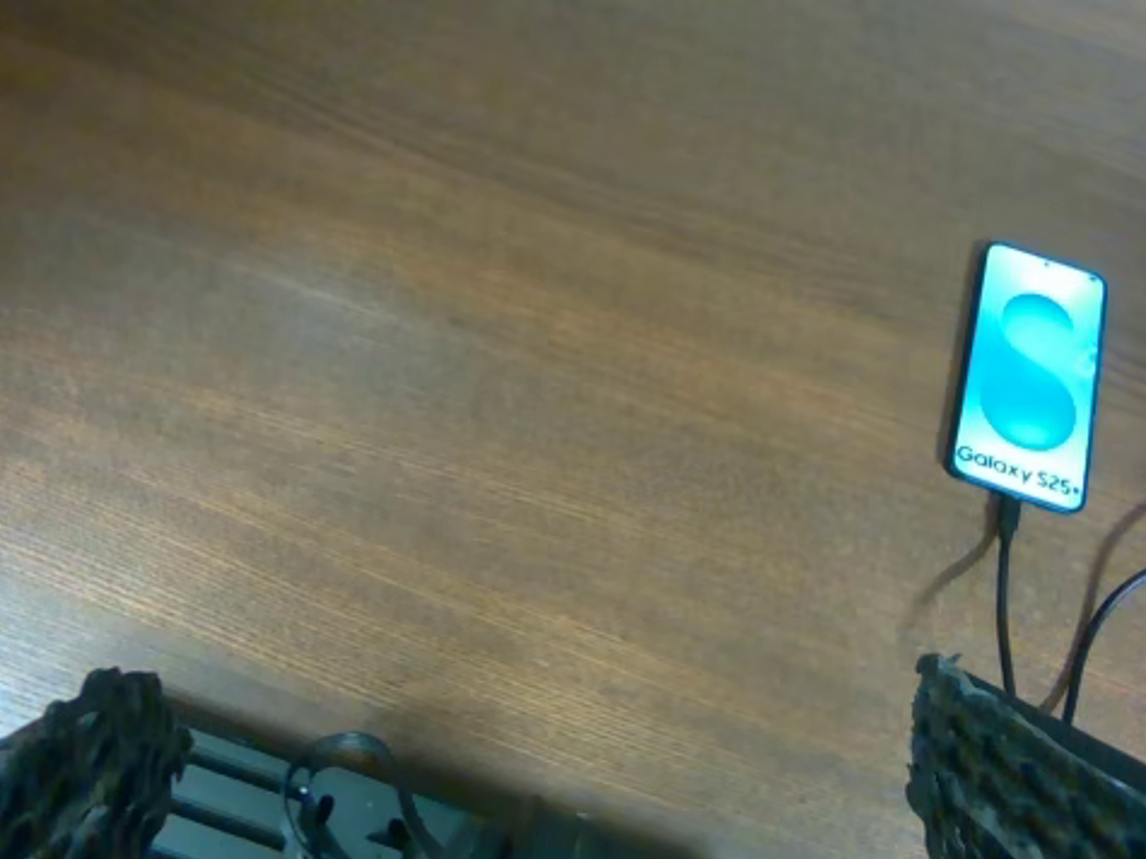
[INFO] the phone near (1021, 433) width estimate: 77 mm
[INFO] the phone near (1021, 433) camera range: 430 mm
